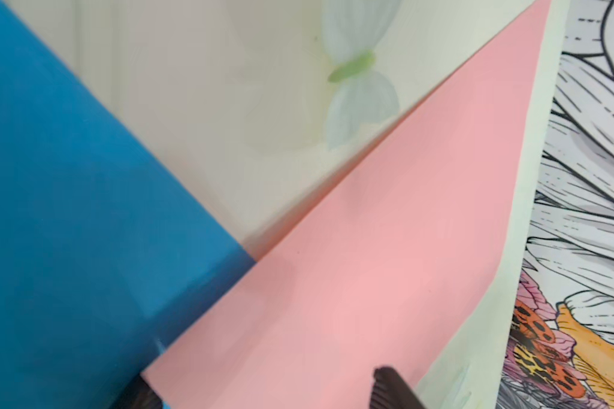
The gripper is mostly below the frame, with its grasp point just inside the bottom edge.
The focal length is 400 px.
side shift to align with the pink sheet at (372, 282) = 3.8 centimeters to the right
